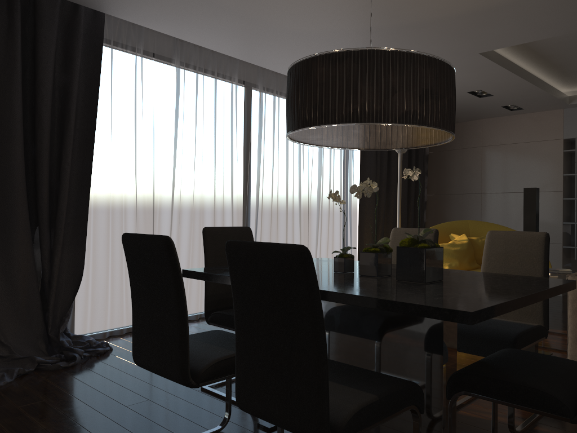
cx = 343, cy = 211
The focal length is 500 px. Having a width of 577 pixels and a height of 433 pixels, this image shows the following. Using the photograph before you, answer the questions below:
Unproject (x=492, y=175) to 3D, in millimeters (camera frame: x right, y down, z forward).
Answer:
(2191, -534, 7251)

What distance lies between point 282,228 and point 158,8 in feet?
9.56

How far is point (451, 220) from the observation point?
25.6 feet

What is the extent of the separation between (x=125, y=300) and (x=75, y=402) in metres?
1.62

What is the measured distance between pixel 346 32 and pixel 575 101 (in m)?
3.76

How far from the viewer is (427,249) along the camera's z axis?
210 cm

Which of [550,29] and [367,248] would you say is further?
[550,29]

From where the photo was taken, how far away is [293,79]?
2.19m

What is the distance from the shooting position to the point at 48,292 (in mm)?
3621

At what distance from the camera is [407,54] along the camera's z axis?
201cm

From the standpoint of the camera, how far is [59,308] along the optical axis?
368 centimetres

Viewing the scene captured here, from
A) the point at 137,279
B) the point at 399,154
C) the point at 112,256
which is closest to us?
the point at 137,279

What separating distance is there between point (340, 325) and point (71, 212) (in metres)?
2.51

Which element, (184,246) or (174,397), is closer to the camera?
(174,397)

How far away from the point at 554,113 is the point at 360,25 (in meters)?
3.97

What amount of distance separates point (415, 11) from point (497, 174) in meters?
4.16

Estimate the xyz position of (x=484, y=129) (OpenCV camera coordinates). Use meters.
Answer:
(2.10, -1.21, 7.35)

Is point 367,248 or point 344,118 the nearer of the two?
point 344,118

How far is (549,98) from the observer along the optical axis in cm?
608

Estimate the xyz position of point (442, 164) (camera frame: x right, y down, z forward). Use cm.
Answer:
(159, -76, 794)

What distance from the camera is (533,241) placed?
2.78m

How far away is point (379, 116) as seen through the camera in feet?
6.52

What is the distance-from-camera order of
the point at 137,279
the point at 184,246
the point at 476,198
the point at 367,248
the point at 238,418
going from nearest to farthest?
the point at 137,279
the point at 367,248
the point at 238,418
the point at 184,246
the point at 476,198
